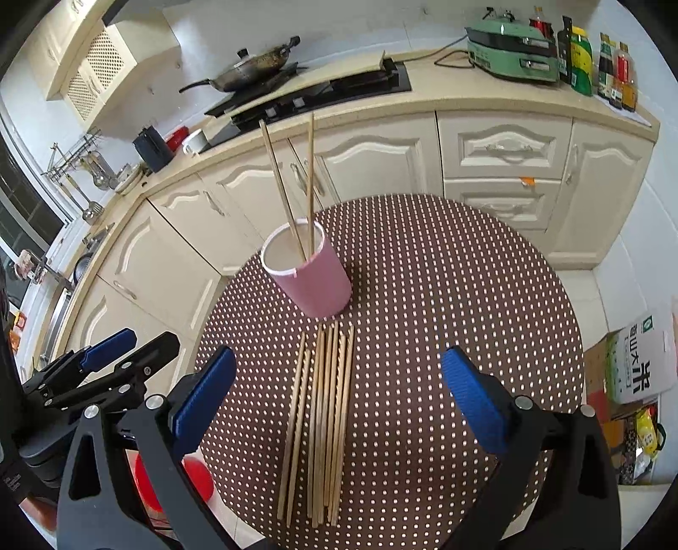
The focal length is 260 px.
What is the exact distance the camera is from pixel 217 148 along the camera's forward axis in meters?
0.72

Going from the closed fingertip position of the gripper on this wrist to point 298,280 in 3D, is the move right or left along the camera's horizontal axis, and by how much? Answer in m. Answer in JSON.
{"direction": "left", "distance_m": 0.043}

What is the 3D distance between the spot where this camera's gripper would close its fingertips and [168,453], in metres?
0.10

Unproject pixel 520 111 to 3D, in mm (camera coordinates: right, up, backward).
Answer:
(431, 392, -411)

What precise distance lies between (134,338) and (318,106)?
2.249ft

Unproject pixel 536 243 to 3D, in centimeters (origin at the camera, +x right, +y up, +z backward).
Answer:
(73.2, 11.9, -75.6)

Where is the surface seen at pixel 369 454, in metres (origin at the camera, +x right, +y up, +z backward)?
(0.032, -0.186, -0.225)

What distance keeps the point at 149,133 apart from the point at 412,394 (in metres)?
1.32

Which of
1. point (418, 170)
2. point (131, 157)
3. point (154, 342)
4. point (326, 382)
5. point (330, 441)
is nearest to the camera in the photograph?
point (154, 342)

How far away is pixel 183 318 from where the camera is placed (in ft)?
3.67

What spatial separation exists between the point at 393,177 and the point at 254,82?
0.57 m

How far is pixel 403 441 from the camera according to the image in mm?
224

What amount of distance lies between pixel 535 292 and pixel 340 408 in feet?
0.90

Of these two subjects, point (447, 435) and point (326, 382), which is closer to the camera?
point (447, 435)

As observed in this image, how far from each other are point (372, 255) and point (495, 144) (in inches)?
19.37

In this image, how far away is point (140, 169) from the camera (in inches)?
42.65

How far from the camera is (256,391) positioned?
0.31 m

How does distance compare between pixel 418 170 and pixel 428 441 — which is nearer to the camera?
pixel 428 441

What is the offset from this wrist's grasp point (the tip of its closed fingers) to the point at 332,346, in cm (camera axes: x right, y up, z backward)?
(-0.8, -5.0, -18.1)

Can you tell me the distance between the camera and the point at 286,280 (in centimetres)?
27.1

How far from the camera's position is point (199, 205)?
91.5 centimetres

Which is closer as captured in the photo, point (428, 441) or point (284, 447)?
point (428, 441)

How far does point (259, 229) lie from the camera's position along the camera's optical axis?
3.261 ft

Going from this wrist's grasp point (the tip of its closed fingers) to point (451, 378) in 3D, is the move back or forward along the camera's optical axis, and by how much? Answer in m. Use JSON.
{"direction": "back", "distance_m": 0.031}

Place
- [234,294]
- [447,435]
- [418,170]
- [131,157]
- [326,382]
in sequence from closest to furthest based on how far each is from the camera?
[447,435] → [326,382] → [234,294] → [418,170] → [131,157]

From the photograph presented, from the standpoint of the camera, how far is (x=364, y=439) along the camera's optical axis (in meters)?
0.24

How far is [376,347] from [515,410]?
0.24 m
